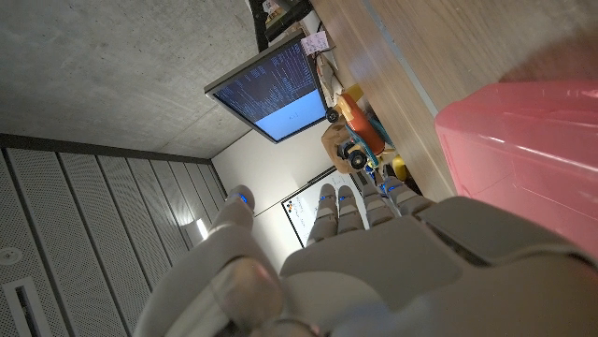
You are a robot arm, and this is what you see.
The camera's distance to the spot at pixel (185, 153) is greater than its distance to the spot at pixel (64, 262) by 119.2 centimetres.
The camera is separated from the pink plastic bin at (523, 151) by 11.6 centimetres.
From the viewpoint of this photo, the spot at pixel (69, 65) is 95.7 centimetres away.
The range from the camera to the spot at pixel (515, 173) is 13.0 centimetres.
Seen from the camera, the spot at pixel (159, 131) lies at a depth of 167.5 centimetres.
In this photo, of the spot at pixel (135, 69) and the spot at pixel (114, 169), the one closer to the camera is the spot at pixel (135, 69).
The distance separating the pink plastic bin at (523, 151) and the spot at pixel (64, 262) is roughly 161.9 centimetres.
